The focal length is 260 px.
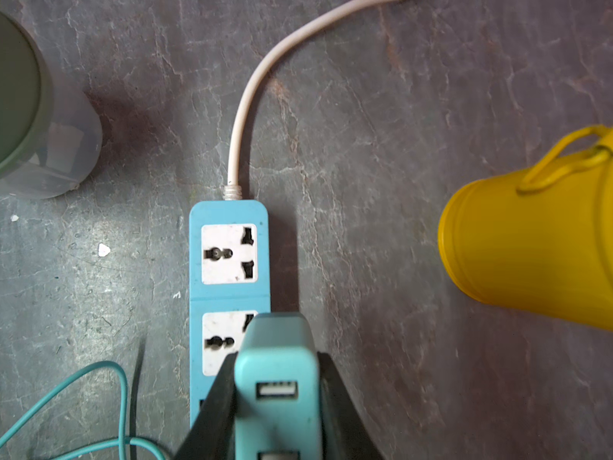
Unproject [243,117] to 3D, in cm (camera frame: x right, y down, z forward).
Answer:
(-4.8, -7.7, 18.5)

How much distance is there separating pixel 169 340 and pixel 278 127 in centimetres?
16.6

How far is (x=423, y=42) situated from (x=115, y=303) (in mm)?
305

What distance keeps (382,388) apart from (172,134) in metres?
0.234

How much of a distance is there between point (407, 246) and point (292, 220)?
0.091 m

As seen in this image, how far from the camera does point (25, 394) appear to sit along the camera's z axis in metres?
0.154

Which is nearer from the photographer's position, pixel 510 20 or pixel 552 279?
pixel 552 279

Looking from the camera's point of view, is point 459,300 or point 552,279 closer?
point 552,279

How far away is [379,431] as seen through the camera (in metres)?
0.196

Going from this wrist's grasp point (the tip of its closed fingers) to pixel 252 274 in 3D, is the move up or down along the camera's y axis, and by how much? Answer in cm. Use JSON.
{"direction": "up", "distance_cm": 2.3}

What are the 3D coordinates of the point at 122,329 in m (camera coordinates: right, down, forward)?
(-0.128, 0.064, 0.167)

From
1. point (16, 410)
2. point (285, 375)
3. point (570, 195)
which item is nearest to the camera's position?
point (285, 375)

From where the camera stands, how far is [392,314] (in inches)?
8.00

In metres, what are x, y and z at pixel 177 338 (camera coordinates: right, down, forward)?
(-0.091, 0.071, 0.174)

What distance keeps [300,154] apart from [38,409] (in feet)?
0.797

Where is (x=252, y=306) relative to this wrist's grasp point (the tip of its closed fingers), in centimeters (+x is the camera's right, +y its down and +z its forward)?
(-2.4, -0.5, 6.0)

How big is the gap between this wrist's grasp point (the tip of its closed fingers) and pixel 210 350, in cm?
7.4

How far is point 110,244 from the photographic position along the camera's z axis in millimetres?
169

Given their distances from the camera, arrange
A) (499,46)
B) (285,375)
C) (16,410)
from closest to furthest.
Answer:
(285,375), (16,410), (499,46)

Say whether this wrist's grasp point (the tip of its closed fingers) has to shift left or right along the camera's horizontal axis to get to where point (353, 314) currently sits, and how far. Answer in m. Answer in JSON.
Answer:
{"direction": "right", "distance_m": 0.043}

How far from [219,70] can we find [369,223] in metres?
0.159

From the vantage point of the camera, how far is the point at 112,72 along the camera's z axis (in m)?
0.176

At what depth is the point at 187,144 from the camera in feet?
0.600

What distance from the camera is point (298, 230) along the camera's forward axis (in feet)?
0.637

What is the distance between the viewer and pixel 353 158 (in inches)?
8.10

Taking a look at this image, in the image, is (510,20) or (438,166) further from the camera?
(510,20)

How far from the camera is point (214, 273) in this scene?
152 millimetres
